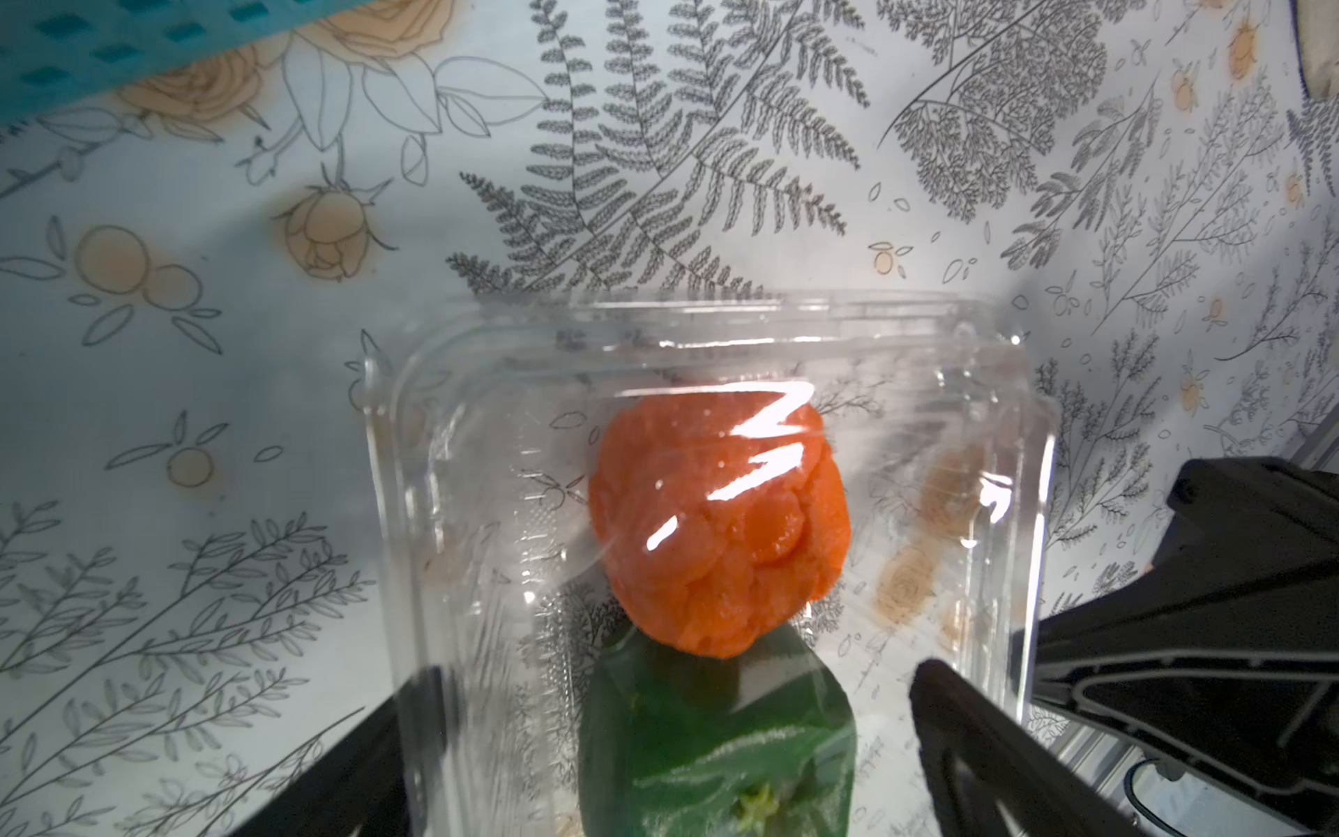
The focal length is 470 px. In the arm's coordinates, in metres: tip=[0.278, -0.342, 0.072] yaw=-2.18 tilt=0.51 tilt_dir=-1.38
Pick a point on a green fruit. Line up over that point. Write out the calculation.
Green fruit: pixel (718, 745)
Spot straight below the gripper: (662, 657)
Offset right in the picture: about 0.005 m
Offset up in the picture: about -0.009 m
Picture right, in the arm's axes = (cos(yaw), sin(yaw)) = (cos(-2.18), sin(-2.18)) = (-0.572, -0.820)
Picture up, in the arm's axes = (-sin(yaw), cos(yaw)) = (0.820, -0.572)
Move = offset right * picture right + offset up * picture up = 0.005 * (-0.572, -0.820) + (-0.009) * (0.820, -0.572) = (-0.010, 0.001) m
New position = tip + move = (0.278, -0.342) + (-0.010, 0.001) = (0.268, -0.341) m
Distance to move = sqrt((-0.010)^2 + 0.001^2) = 0.010 m
Lined up already (within 0.02 m)? 0.010 < 0.02, so yes
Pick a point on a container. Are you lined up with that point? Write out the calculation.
Container: pixel (499, 390)
Spot straight below the gripper: (662, 657)
Offset right in the picture: about -0.031 m
Offset up in the picture: about 0.054 m
Picture right, in the arm's axes = (cos(yaw), sin(yaw)) = (cos(-2.18), sin(-2.18)) = (-0.572, -0.820)
Picture up, in the arm's axes = (-sin(yaw), cos(yaw)) = (0.820, -0.572)
Move = offset right * picture right + offset up * picture up = -0.031 * (-0.572, -0.820) + 0.054 * (0.820, -0.572) = (0.062, -0.005) m
New position = tip + move = (0.278, -0.342) + (0.062, -0.005) = (0.340, -0.347) m
Distance to move = sqrt(0.062^2 + (-0.005)^2) = 0.062 m
Lined up (within 0.02 m)? 0.062 >= 0.02, so no
